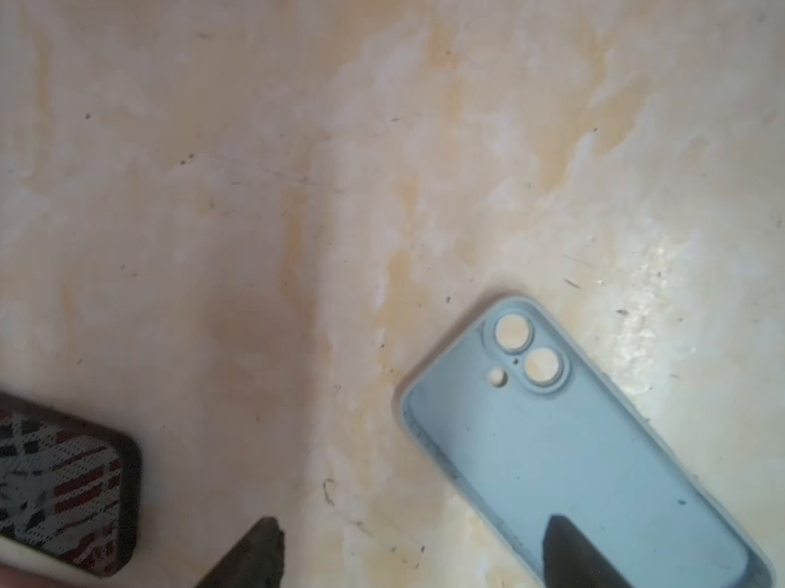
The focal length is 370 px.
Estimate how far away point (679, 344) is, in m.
0.144
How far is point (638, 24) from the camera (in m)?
0.134
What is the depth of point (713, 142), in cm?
13.4
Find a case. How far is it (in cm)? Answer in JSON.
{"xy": [580, 459], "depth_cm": 15.5}
